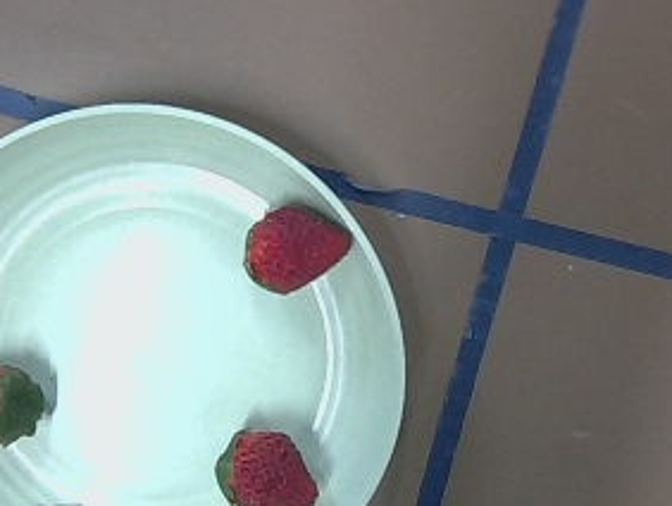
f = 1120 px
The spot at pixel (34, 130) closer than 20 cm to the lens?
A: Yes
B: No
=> B: No
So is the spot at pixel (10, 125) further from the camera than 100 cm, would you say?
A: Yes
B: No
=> B: No
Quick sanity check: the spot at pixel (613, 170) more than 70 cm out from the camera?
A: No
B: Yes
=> A: No
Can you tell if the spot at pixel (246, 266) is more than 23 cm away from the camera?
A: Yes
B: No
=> A: Yes
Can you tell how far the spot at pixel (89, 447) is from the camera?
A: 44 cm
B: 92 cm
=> A: 44 cm
